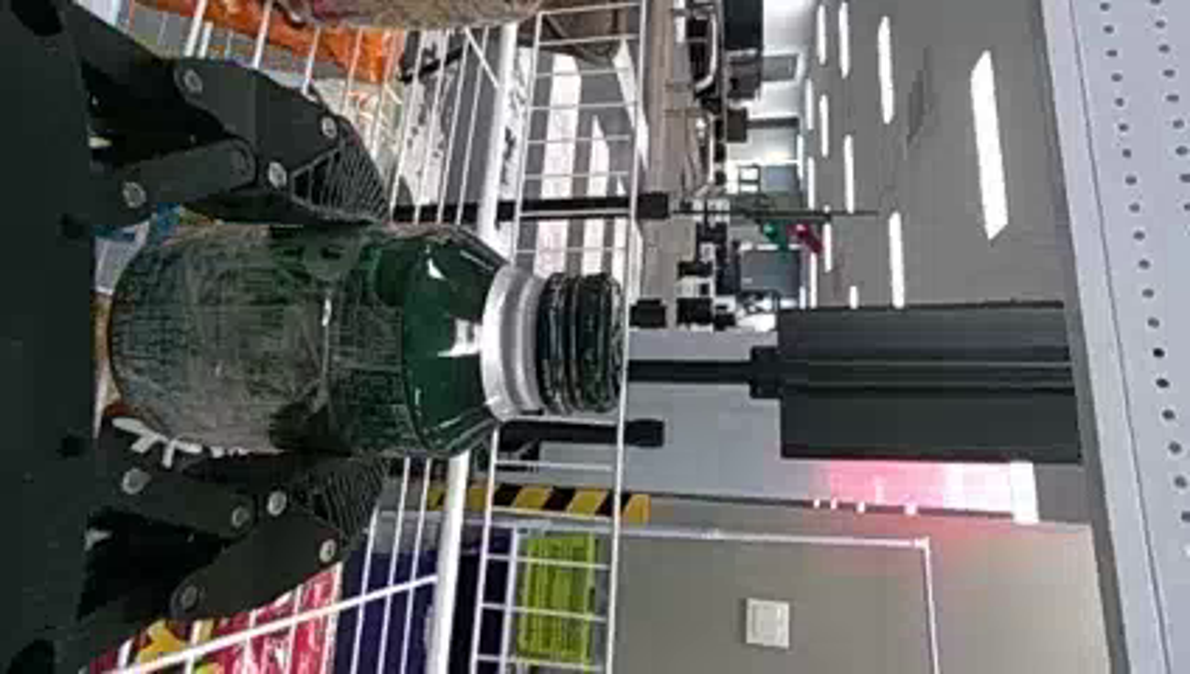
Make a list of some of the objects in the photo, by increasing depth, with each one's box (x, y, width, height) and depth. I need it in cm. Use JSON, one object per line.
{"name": "white perforated metal panel", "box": [1044, 0, 146, 671], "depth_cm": 34.5}
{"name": "white light switch", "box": [747, 598, 42, 51], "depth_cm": 179.5}

